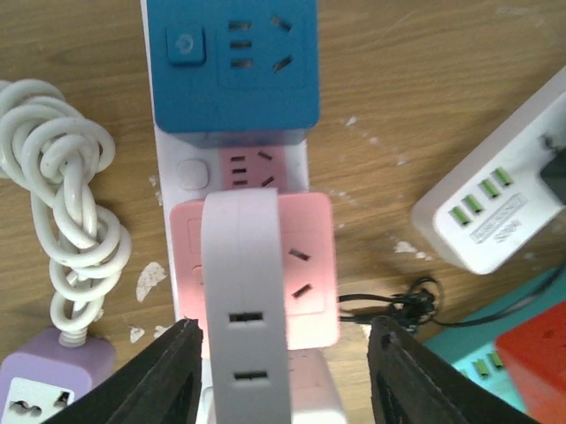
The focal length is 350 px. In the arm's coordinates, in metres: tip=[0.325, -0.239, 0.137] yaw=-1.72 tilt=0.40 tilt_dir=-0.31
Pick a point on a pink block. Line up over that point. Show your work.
Pink block: pixel (305, 212)
Going straight down, the gripper lands at: (284, 339)
Offset right in the image ~ 0.010 m
Offset up in the image ~ 0.034 m
Image right, in the arm's axes = (cos(yaw), sin(yaw)) = (cos(-1.72), sin(-1.72)) = (-0.149, -0.989)
Image up, in the arm's axes = (-sin(yaw), cos(yaw)) = (0.989, -0.149)
Move = offset right * image right + offset up * image up = 0.010 * (-0.149, -0.989) + 0.034 * (0.989, -0.149) = (0.032, -0.015) m
New position = tip + move = (0.325, -0.239) + (0.032, -0.015) = (0.357, -0.254) m
Distance to move = sqrt(0.032**2 + (-0.015)**2) = 0.035 m
Lined up before the move (within 0.02 m)? 0.035 >= 0.02, so no
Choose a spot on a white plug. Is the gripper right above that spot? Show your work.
White plug: pixel (492, 202)
Going straight down, the gripper lands at: (284, 339)
Offset right in the image ~ 0.121 m
Offset up in the image ~ 0.035 m
Image right, in the arm's axes = (cos(yaw), sin(yaw)) = (cos(-1.72), sin(-1.72)) = (-0.149, -0.989)
Image up, in the arm's axes = (-sin(yaw), cos(yaw)) = (0.989, -0.149)
Move = offset right * image right + offset up * image up = 0.121 * (-0.149, -0.989) + 0.035 * (0.989, -0.149) = (0.017, -0.125) m
New position = tip + move = (0.325, -0.239) + (0.017, -0.125) = (0.342, -0.364) m
Distance to move = sqrt(0.017**2 + (-0.125)**2) = 0.126 m
Lined up (within 0.02 m)? 0.126 >= 0.02, so no
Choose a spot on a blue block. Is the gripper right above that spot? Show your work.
Blue block: pixel (250, 79)
Going straight down, the gripper lands at: (284, 339)
Offset right in the image ~ -0.009 m
Offset up in the image ~ 0.081 m
Image right, in the arm's axes = (cos(yaw), sin(yaw)) = (cos(-1.72), sin(-1.72)) = (-0.149, -0.989)
Image up, in the arm's axes = (-sin(yaw), cos(yaw)) = (0.989, -0.149)
Move = offset right * image right + offset up * image up = -0.009 * (-0.149, -0.989) + 0.081 * (0.989, -0.149) = (0.081, -0.003) m
New position = tip + move = (0.325, -0.239) + (0.081, -0.003) = (0.406, -0.242) m
Distance to move = sqrt(0.081**2 + (-0.003)**2) = 0.081 m
Lined up (within 0.02 m)? 0.081 >= 0.02, so no
